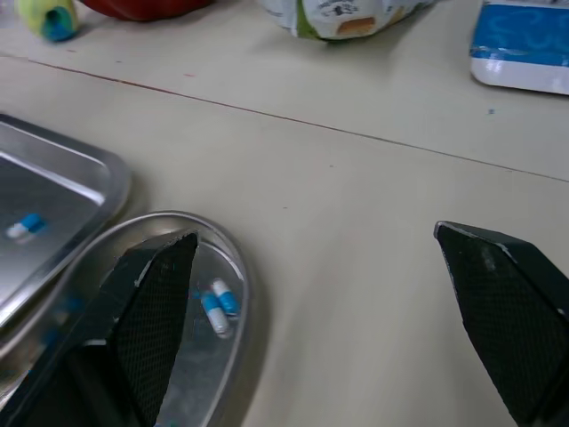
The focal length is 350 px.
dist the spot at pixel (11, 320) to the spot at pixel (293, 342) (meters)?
0.141
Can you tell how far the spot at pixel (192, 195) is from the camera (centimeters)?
23.2
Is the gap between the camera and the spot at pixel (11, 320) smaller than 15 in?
yep
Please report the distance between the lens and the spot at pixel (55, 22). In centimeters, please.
40.2
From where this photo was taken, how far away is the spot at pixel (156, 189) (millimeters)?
240
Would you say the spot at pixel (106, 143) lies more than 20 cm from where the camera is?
yep
